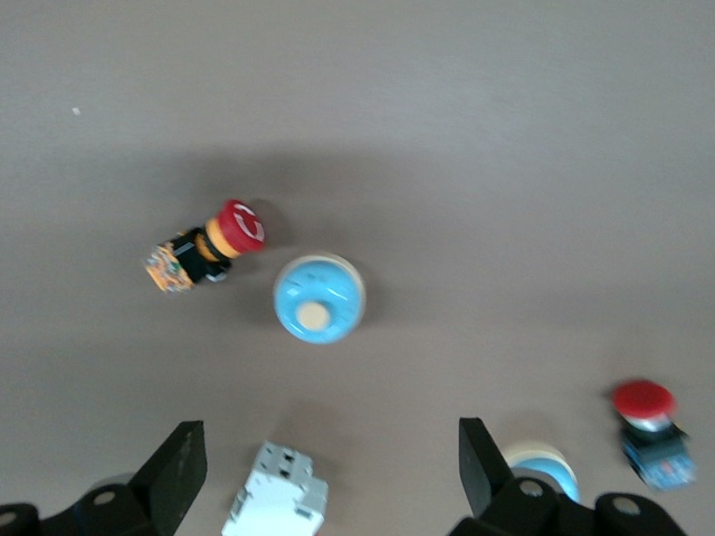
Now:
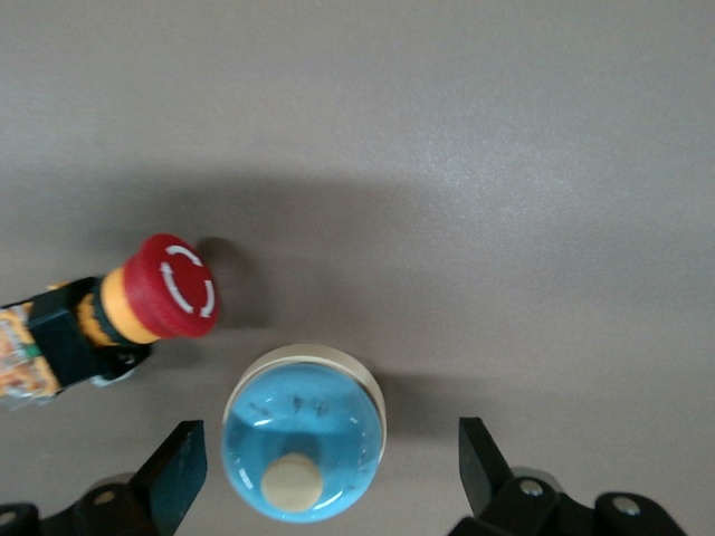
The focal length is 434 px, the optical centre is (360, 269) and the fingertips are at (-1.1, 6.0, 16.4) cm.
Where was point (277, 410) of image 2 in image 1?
[303, 282]
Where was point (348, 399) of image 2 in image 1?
[342, 277]
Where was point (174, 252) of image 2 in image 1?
[239, 208]
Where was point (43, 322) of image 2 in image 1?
[181, 251]
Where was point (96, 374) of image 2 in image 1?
[210, 275]
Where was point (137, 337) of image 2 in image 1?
[229, 254]
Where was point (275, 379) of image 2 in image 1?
[301, 268]
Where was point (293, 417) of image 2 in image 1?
[312, 286]
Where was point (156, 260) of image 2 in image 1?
[231, 212]
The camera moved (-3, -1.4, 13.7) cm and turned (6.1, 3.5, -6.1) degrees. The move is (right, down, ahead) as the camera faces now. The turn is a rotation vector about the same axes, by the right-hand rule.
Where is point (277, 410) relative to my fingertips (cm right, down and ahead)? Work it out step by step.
Same point in image 1: (303, 282)
Lens distortion: small
Corrected for the turn = (303, 282) rotated by (-6.1, -3.5, 6.1) degrees = (272, 321)
Parallax in y = 321 - 410 = -89 px
Pixels from centre = 321 - 269 = 52 px
Depth = (focal length * move down - pixels from centre * move ahead) / parallax = (434 * (-1.4) - 52 * 13.7) / (-89) = (-607.6 - 712.4) / (-89) = -1320 / (-89) = 14.8 cm
Right of the camera = (x - centre x) * depth / focal length = (277 - 360) * 14.8 / 434 = -2.8 cm
Down from the camera = (y - centre y) * depth / focal length = (410 - 269) * 14.8 / 434 = 4.8 cm
From the fingertips = (right, down, depth) - fingertips = (-2.8, 4.8, 14.8) - (-1.1, 6.0, 16.4) = (-1.7, -1.2, -1.6) cm
Between the fingers? maybe
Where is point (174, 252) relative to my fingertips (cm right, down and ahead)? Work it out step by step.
Same point in image 1: (239, 208)
Lens distortion: small
Corrected for the turn = (239, 208) rotated by (-6.1, -3.5, 6.1) degrees = (216, 240)
Parallax in x = 216 - 174 = 42 px
Pixels from centre = 216 - 360 = -144 px
Depth = (focal length * move right - pixels from centre * move ahead) / parallax = (434 * (-3) - (-144) * 13.7) / 42 = (-1302 - (-1972.8)) / 42 = 670.8 / 42 = 16.0 cm
Right of the camera = (x - centre x) * depth / focal length = (174 - 360) * 16.0 / 434 = -6.9 cm
Down from the camera = (y - centre y) * depth / focal length = (252 - 269) * 16.0 / 434 = -0.6 cm
From the fingertips = (right, down, depth) - fingertips = (-6.9, -0.6, 16.0) - (-1.1, 6.0, 16.4) = (-5.8, -6.6, -0.4) cm
Between the fingers? no
